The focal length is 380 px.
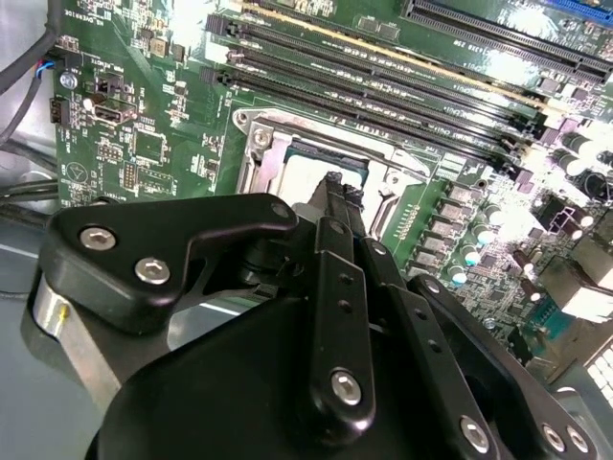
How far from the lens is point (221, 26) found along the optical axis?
0.15 metres

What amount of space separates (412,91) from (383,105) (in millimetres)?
14

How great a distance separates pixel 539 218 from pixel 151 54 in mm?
212

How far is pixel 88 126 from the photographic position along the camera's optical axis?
198mm

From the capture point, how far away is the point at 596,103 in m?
0.17

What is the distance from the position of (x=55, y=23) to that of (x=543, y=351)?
30.3 cm

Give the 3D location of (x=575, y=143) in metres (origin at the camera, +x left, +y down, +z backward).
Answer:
(-0.127, -0.040, -0.177)

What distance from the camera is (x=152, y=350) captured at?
0.07 m

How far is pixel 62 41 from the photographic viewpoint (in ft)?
0.58

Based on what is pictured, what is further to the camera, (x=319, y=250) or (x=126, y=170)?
(x=126, y=170)

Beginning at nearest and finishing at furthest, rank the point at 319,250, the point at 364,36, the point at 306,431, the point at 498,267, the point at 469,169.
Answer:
the point at 306,431 < the point at 319,250 < the point at 364,36 < the point at 469,169 < the point at 498,267

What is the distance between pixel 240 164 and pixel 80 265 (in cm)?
14.0

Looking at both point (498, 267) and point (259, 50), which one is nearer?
point (259, 50)

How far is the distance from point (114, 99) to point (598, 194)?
236 mm

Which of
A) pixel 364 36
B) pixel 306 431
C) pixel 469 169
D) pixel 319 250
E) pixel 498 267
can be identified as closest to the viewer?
pixel 306 431

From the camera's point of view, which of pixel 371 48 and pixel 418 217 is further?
pixel 418 217

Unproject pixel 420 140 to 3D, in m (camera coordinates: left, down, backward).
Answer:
(-0.056, -0.043, -0.184)

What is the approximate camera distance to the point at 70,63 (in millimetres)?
182

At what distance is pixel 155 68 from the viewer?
0.592 feet

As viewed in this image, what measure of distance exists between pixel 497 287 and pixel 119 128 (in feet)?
0.76

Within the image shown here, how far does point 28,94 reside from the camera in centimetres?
16.0

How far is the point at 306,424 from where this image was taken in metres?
0.06

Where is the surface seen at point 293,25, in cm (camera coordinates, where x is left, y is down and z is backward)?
(0.5, -8.7, -16.3)
